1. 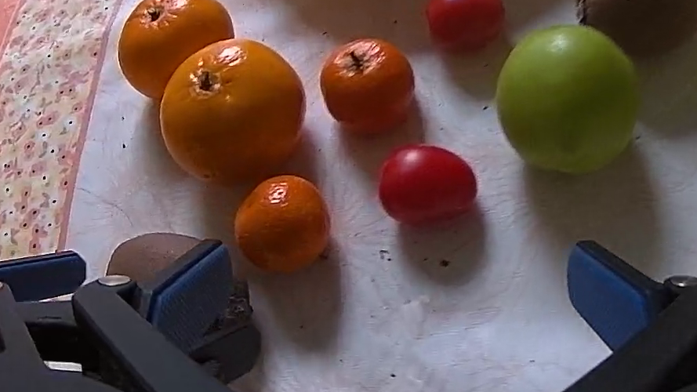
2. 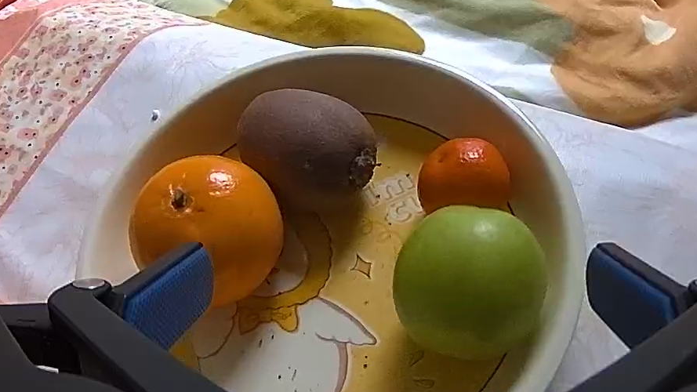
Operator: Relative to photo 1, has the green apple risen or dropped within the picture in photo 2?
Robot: dropped
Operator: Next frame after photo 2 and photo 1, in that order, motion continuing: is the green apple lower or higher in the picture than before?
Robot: higher
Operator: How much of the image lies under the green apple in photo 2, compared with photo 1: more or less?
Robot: less
